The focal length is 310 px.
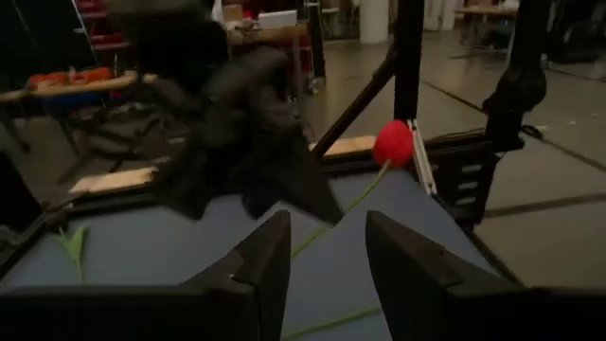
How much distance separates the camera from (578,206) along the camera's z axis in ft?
5.815

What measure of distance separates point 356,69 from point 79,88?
3769 millimetres

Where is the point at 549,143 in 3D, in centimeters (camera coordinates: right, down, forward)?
(198.2, -24.1, 245.6)

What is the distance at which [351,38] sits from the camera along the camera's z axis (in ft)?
18.776

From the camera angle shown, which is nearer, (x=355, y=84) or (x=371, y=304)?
(x=371, y=304)

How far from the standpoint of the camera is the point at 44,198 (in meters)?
2.368

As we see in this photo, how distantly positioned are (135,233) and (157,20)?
455mm

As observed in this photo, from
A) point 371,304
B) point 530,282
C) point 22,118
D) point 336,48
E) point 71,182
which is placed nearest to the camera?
point 371,304

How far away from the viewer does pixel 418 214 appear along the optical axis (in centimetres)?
51.7

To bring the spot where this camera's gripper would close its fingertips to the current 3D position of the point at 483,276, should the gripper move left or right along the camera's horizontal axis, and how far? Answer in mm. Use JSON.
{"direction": "right", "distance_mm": 26}

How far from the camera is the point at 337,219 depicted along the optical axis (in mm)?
235

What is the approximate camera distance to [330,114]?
330.0cm

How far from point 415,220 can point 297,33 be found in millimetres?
2245

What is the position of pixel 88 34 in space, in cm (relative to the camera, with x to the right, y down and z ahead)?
(-248.5, -159.3, 348.2)

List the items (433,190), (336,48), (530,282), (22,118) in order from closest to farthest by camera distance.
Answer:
(433,190) → (530,282) → (22,118) → (336,48)

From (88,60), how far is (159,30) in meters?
4.425

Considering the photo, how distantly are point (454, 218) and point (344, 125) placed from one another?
0.257 meters

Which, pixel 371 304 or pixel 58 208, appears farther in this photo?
pixel 58 208

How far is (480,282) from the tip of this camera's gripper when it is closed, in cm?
5.6

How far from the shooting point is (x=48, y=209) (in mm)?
612

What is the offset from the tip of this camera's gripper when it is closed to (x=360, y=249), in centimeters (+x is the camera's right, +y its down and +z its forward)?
(7.3, 9.6, 35.2)

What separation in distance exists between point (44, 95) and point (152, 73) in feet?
9.307

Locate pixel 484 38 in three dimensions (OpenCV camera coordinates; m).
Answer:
(2.801, -2.106, 4.739)

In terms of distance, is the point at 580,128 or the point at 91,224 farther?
the point at 580,128

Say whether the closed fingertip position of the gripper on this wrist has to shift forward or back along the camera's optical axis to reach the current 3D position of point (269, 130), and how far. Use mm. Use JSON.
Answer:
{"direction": "forward", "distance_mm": 106}

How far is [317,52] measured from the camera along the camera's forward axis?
413.8 centimetres

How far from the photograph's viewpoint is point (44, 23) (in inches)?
136.14
